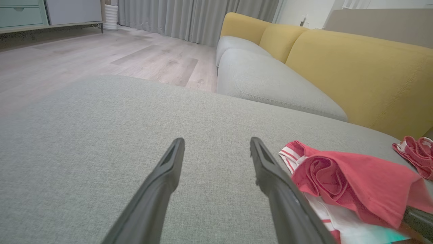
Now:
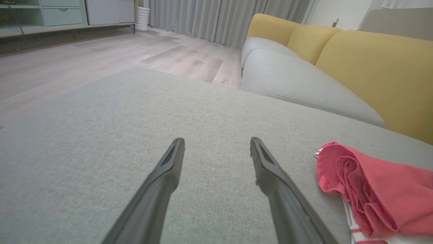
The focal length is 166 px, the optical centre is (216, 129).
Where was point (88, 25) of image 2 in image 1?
[49, 25]
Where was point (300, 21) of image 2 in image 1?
[271, 20]
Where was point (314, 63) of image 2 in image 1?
[284, 62]
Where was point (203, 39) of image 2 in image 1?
[177, 37]
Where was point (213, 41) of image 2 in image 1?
[188, 40]
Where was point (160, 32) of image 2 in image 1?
[130, 31]
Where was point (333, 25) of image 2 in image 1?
[300, 25]
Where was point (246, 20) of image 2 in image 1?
[219, 18]
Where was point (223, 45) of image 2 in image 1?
[197, 44]
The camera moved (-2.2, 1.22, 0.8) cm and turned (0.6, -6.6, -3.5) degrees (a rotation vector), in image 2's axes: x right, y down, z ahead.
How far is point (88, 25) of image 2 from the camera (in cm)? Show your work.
Match in image 1: (49, 25)
Lens distortion: too large to triangulate
Estimated depth ≈ 171.7 cm
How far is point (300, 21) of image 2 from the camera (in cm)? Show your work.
Match in image 1: (271, 20)
Lens distortion: small
Corrected for the turn = (271, 20) rotated by (-0.6, 6.6, 3.5) degrees = (300, 22)
Parallax in y = 22 − 21 = 1 px, too small to triangulate
Estimated depth ≈ 302.3 cm
